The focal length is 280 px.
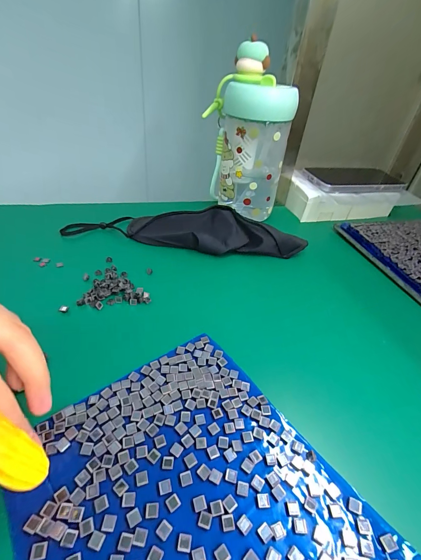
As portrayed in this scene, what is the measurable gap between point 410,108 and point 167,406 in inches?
21.31

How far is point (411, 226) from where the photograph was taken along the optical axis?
1.322 ft

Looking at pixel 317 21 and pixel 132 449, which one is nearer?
pixel 132 449

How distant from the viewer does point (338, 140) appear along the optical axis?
1.411 ft

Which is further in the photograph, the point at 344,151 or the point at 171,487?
the point at 344,151

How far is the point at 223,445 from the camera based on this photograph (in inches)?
6.59

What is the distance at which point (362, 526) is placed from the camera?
0.469ft

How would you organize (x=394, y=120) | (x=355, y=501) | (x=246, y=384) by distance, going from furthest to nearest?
1. (x=394, y=120)
2. (x=246, y=384)
3. (x=355, y=501)

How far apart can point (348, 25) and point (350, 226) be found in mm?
229

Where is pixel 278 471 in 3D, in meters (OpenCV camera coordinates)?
(0.039, 0.110, 0.160)

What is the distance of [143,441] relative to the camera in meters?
0.166

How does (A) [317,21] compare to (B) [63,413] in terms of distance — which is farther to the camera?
(A) [317,21]

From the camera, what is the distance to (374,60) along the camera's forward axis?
1.176 ft

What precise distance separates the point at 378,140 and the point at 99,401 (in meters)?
0.531

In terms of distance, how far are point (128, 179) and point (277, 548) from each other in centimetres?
72.3

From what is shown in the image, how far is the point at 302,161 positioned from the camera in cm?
45.1

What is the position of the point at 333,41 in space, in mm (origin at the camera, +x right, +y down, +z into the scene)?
(141, -274, 319)

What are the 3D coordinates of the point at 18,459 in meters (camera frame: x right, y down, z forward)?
(-0.078, 0.073, 0.114)

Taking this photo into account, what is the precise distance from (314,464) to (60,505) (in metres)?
0.139

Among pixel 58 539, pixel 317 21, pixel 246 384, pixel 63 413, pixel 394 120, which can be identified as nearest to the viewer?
pixel 58 539

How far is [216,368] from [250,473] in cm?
6.9

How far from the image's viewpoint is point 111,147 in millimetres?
576

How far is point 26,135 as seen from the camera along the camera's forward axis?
0.511 meters
